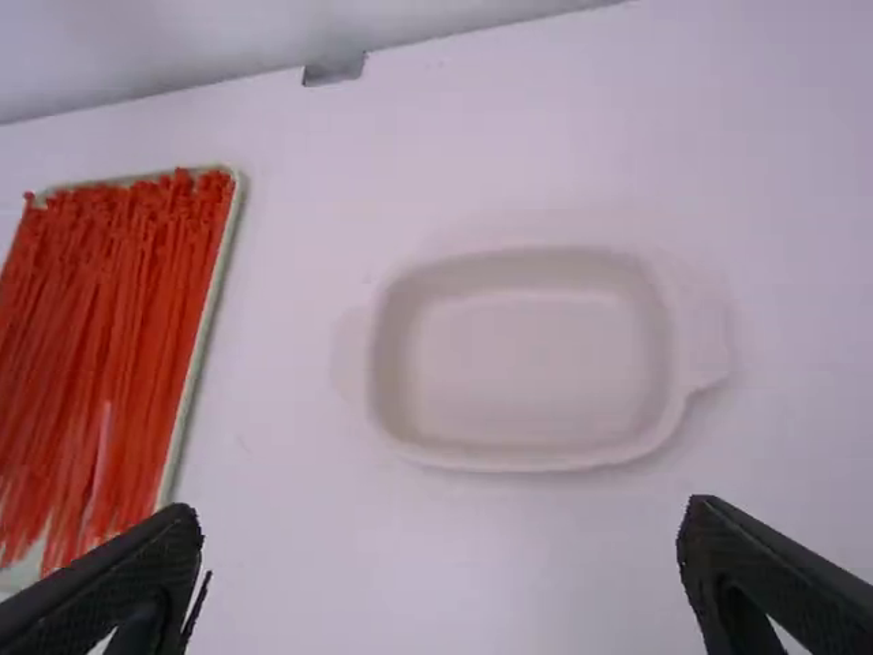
Looking at the image, how far left or right of the fingertips is the white container at pixel [540, 358]?
=> For the white container at pixel [540, 358]: 66 mm to the right.
Where along the depth axis is the white container at pixel [540, 358], counting from the camera?
=> It's about 357 mm away.
